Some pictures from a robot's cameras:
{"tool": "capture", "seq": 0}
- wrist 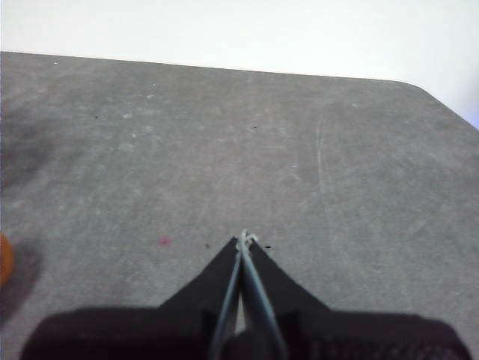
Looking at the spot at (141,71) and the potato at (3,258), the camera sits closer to the potato at (3,258).
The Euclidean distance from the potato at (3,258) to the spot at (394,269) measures 0.299 m.
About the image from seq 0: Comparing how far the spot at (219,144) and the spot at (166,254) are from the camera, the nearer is the spot at (166,254).
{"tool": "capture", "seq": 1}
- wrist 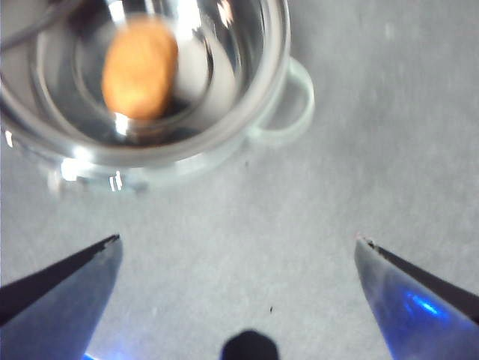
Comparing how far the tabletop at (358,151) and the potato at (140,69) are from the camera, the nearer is the potato.
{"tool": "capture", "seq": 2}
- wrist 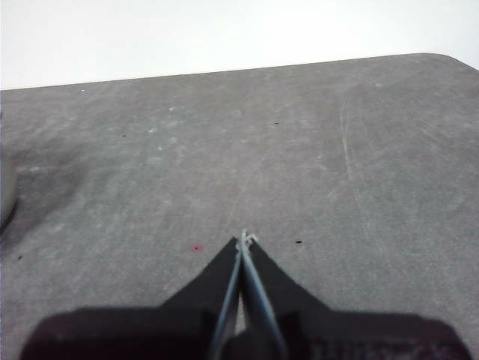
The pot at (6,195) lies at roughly 0.327 m from the camera.
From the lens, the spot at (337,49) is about 0.717 m away.
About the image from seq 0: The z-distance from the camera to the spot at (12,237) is 0.281 m.
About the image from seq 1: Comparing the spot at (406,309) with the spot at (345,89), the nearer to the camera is the spot at (406,309).
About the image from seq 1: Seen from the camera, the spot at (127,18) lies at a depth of 0.361 m.
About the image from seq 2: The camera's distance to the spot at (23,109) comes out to 0.627 m.
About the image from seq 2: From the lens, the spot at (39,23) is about 0.673 m away.
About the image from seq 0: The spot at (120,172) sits 0.374 m from the camera.
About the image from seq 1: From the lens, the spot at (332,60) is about 0.422 m away.
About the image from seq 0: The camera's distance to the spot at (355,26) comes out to 0.695 m.
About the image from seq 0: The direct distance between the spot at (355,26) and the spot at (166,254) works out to 0.629 m.
